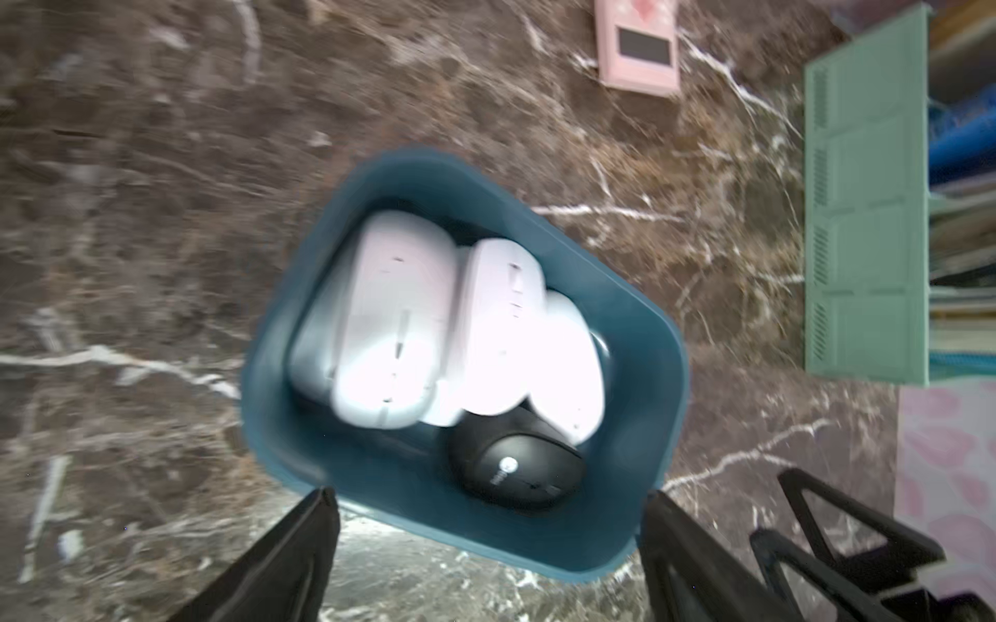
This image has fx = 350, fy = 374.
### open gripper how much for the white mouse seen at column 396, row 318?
0.05 metres

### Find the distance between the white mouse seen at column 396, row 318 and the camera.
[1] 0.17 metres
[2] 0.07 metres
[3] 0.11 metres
1

